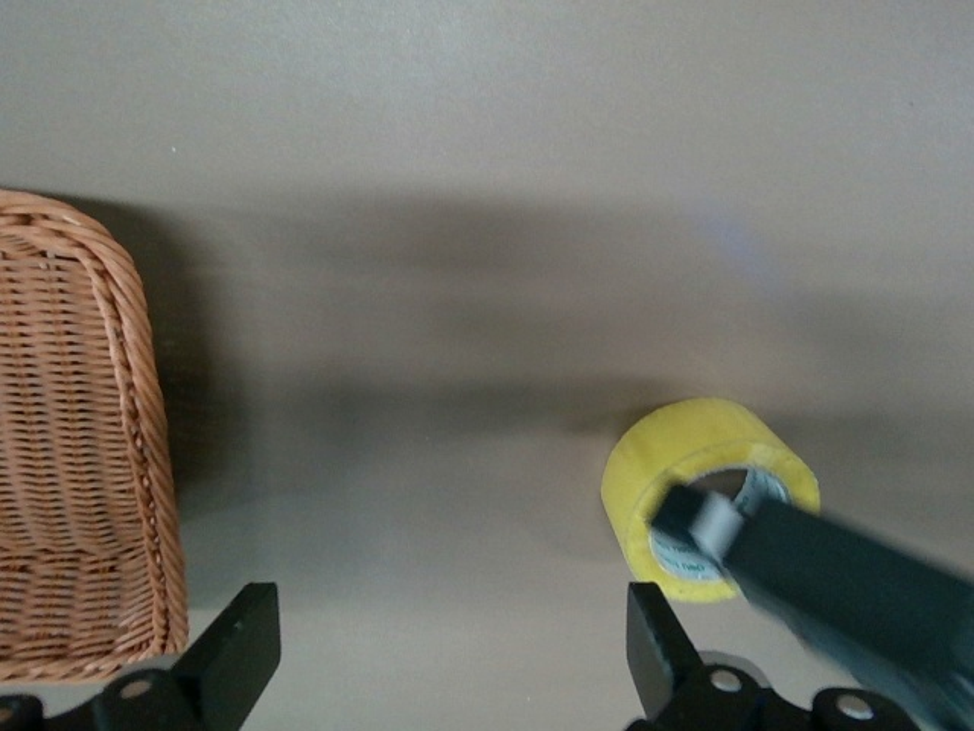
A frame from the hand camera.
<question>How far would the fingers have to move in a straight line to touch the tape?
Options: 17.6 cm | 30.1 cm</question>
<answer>17.6 cm</answer>
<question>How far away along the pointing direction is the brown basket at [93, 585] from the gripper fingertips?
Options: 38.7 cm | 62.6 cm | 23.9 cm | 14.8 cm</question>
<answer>14.8 cm</answer>
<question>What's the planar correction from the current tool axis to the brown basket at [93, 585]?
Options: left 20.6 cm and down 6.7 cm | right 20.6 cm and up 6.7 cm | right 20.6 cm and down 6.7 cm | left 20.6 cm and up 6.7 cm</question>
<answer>left 20.6 cm and down 6.7 cm</answer>
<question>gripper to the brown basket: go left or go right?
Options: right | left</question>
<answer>left</answer>
